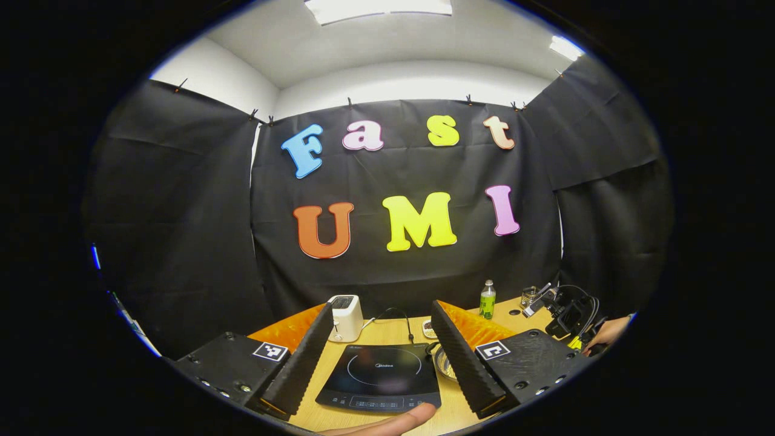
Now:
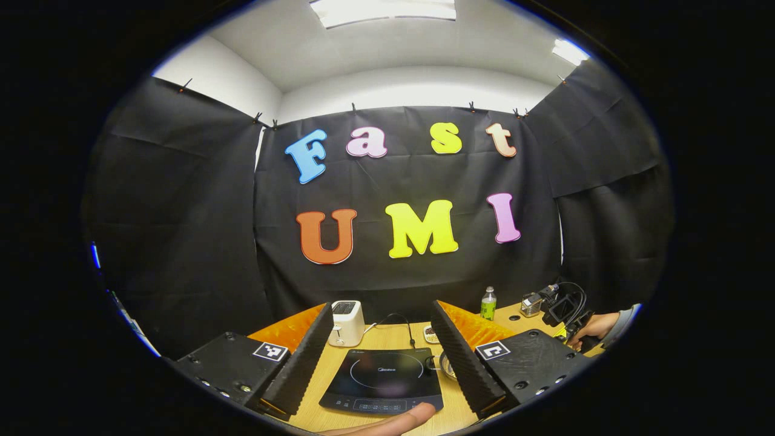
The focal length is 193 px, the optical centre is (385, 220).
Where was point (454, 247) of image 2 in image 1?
[452, 240]
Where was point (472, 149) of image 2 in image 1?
[470, 142]
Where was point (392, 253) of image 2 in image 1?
[390, 246]
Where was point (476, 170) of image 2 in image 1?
[474, 162]
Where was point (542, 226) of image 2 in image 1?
[542, 219]
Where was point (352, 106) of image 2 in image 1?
[348, 101]
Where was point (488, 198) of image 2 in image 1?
[486, 191]
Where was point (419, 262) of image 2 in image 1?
[418, 255]
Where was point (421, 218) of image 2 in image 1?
[419, 210]
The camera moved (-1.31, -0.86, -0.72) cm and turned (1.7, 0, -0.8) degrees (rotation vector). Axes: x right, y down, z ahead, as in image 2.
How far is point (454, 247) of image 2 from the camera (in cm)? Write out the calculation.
Match in image 1: (452, 240)
Lens distortion: small
With the camera's turn undone = (452, 240) rotated by (-1.7, 0, 0.8) degrees = (452, 247)
Shift in x = 452 - 454 = -2 px, too small to triangulate
Depth ≈ 88.9 cm
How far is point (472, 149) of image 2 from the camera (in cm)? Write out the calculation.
Match in image 1: (470, 142)
Lens distortion: too large to triangulate
Depth ≈ 98.5 cm
